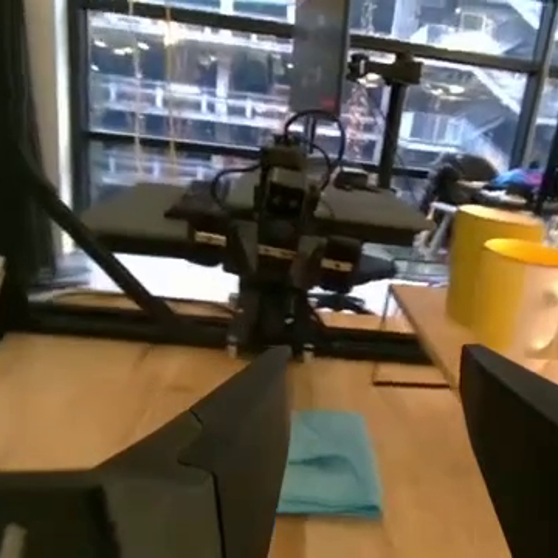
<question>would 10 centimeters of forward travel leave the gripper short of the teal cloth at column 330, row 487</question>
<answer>Yes</answer>
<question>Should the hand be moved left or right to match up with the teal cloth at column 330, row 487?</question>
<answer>Aligning the TCP with the teal cloth at column 330, row 487 requires a shift to the left.</answer>
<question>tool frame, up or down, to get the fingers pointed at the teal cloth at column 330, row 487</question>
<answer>For pointing at the teal cloth at column 330, row 487, the required vertical shift in the gripper's frame is down.</answer>
